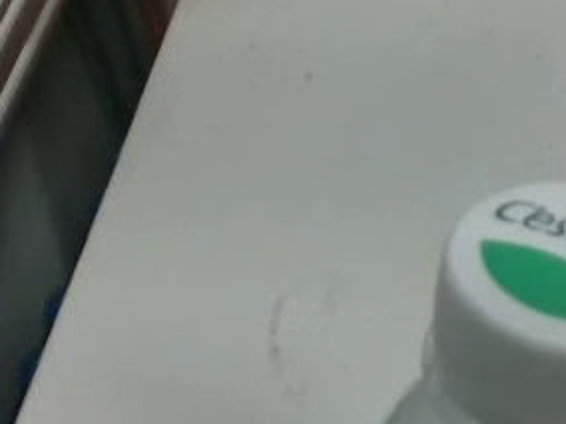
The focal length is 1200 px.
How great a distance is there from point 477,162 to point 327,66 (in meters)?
0.106

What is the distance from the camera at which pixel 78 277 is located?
0.560 m

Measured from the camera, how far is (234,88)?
63.0cm

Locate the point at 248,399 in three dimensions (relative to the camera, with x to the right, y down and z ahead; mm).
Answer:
(-15, 78, 498)

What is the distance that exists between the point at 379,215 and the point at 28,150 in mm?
370

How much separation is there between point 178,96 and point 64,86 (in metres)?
0.314

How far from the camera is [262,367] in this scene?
0.508m

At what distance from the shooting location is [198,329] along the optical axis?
52.7 centimetres

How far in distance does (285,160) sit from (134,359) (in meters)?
0.129

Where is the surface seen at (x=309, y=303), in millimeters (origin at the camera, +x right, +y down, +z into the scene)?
(12, 40, 526)

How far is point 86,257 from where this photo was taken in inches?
22.33

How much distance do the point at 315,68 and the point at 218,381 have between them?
196 mm

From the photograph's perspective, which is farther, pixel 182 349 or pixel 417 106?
pixel 417 106

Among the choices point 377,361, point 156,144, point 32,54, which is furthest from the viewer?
point 32,54

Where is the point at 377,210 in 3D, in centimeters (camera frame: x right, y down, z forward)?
(4.4, -0.1, 55.6)

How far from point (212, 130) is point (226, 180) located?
0.122 feet

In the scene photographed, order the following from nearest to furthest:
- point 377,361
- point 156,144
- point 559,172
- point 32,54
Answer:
1. point 377,361
2. point 559,172
3. point 156,144
4. point 32,54

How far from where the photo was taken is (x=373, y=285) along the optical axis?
1.727 feet

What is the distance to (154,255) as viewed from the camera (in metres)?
0.562

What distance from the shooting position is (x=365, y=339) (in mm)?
508

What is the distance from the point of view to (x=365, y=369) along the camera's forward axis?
49.8 cm

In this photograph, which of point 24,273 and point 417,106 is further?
point 24,273

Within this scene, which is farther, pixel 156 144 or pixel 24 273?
pixel 24 273
